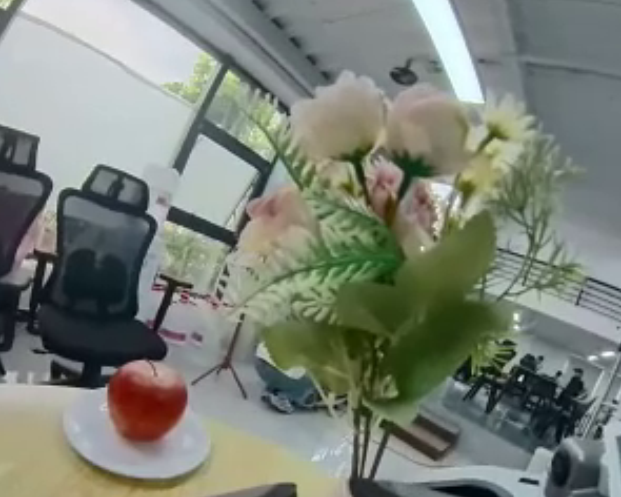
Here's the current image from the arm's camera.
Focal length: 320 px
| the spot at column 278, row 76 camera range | 2.91 m |
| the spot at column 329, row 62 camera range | 2.91 m |
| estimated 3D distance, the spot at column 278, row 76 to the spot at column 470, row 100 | 1.69 m |
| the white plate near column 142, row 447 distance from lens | 0.24 m |
